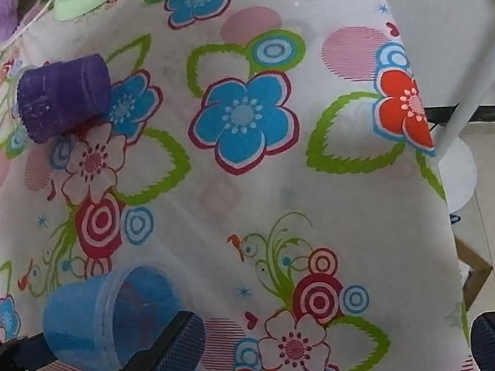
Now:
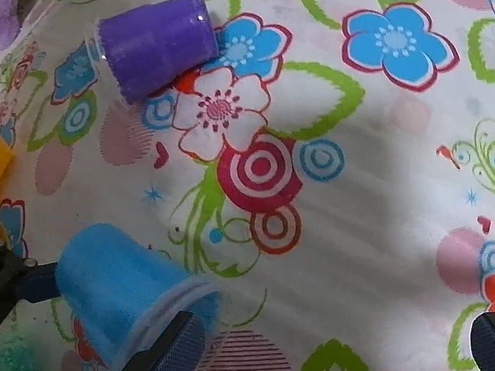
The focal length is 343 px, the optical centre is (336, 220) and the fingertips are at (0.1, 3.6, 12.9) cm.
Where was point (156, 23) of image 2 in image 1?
[56, 84]
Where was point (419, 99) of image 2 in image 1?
[233, 182]
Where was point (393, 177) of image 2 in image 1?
[182, 254]
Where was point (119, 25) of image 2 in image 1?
[32, 81]
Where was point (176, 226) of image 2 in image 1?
[47, 250]
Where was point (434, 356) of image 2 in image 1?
out of view
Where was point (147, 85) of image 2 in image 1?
[48, 133]
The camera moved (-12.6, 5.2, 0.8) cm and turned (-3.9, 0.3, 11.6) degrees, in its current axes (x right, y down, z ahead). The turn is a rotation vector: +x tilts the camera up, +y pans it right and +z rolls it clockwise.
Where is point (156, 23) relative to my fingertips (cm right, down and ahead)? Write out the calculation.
Same point in image 1: (56, 84)
Lens distortion: too large to triangulate
Depth by eye ≈ 16.5 cm
Right of the camera ≈ -11.2 cm
Down from the camera ≈ -12.2 cm
Offset = (right, down, depth) - fingertips = (-11.2, -12.2, 16.5) - (0.1, 3.6, 12.9) = (-11.3, -15.8, 3.6) cm
If I closed now, would that point be between the fingertips? no
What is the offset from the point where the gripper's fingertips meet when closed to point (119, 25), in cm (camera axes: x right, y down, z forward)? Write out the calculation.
Same point in image 1: (32, 81)
Lens distortion: too large to triangulate
Depth by eye ≈ 15.5 cm
Right of the camera ≈ -13.6 cm
Down from the camera ≈ -12.1 cm
Offset = (right, down, depth) - fingertips = (-13.6, -12.1, 15.5) - (0.1, 3.6, 12.9) = (-13.7, -15.7, 2.6) cm
If I closed now, would that point be between the fingertips? no
